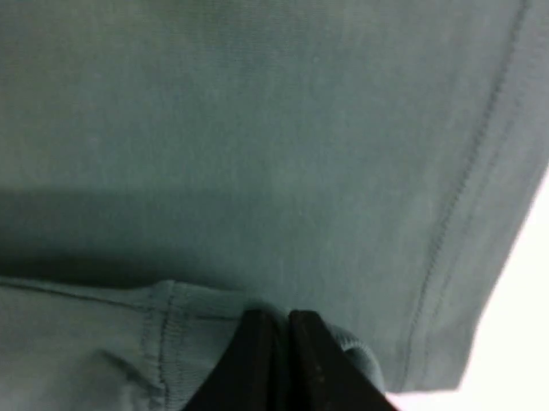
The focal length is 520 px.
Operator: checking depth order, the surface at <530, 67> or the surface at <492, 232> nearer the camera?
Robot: The surface at <530, 67>.
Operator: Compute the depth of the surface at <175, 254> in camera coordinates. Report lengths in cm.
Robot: 12.9 cm.
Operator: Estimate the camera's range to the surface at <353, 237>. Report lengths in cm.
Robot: 14.3 cm.
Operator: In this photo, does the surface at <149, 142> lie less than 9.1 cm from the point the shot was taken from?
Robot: No.
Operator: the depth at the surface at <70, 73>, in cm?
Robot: 10.2 cm.
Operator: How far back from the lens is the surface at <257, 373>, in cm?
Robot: 8.7 cm.
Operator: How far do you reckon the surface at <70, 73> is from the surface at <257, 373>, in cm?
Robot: 6.8 cm.
